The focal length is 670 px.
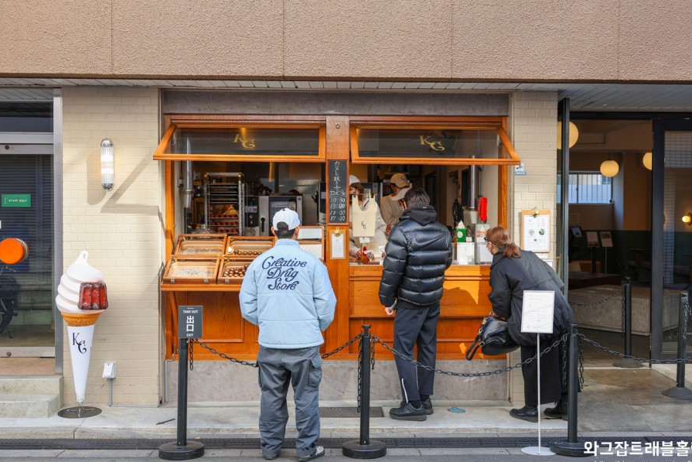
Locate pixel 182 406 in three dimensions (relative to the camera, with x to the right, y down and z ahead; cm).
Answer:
(-144, 154, 584)

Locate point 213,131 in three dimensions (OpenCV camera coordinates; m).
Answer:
(-1.52, -1.14, 7.69)

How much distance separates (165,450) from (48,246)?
3713 millimetres

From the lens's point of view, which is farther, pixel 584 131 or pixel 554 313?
pixel 584 131

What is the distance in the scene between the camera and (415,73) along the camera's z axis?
22.6 feet

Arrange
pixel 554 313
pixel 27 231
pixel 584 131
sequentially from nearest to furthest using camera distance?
pixel 554 313
pixel 27 231
pixel 584 131

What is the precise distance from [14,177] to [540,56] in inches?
252

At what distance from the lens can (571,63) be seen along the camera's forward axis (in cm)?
694

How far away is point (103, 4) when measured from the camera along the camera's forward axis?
22.6 feet

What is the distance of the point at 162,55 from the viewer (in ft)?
22.5

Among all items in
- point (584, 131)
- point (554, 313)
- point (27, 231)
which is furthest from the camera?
point (584, 131)

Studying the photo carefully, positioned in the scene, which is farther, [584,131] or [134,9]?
[584,131]

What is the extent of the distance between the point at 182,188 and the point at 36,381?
8.80 ft

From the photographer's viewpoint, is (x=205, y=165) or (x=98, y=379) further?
(x=205, y=165)

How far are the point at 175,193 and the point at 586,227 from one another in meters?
11.9

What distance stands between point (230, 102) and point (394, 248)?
253 cm

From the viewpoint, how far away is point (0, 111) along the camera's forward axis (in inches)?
322

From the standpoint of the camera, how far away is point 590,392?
7843mm

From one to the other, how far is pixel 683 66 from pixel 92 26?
618 centimetres

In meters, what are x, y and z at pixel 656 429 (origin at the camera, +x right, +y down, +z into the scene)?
(3.09, 1.98, 6.58)

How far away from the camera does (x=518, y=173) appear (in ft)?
24.3

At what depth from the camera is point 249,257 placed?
7.56m

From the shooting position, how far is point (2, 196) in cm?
836
